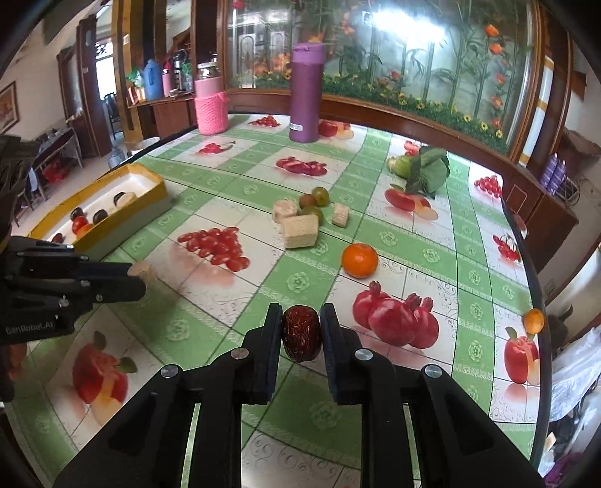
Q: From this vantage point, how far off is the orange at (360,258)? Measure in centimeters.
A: Looking through the camera, the orange at (360,258) is about 20.2 cm away.
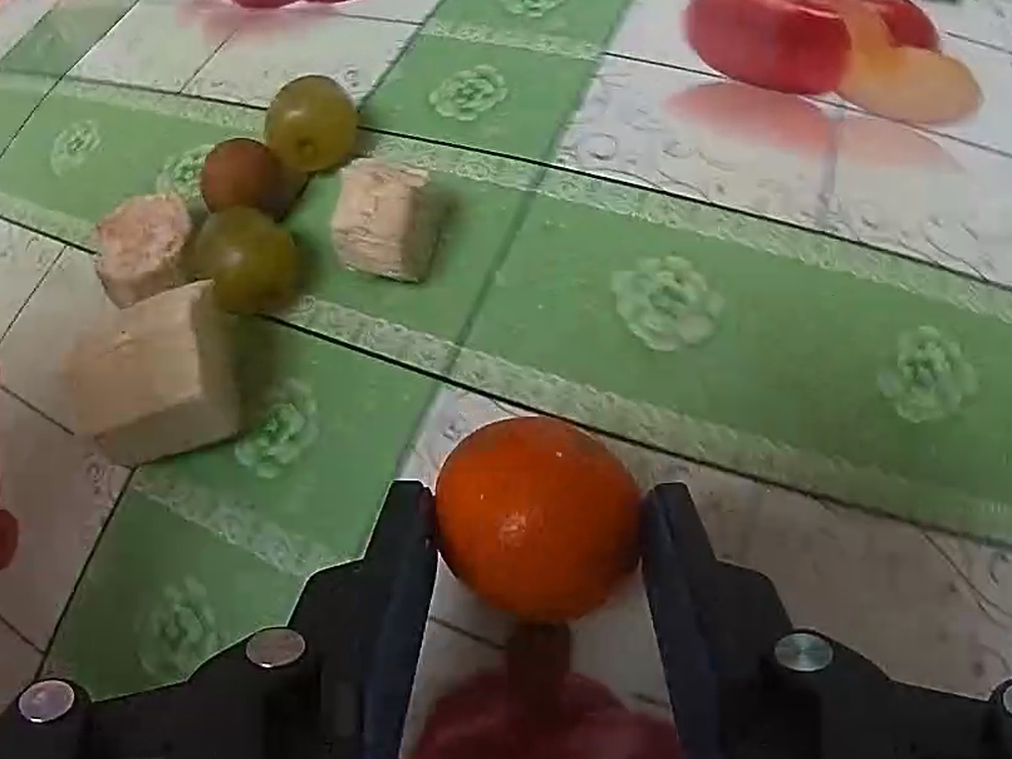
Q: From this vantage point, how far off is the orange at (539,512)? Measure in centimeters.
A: Looking through the camera, the orange at (539,512) is about 10.8 cm away.
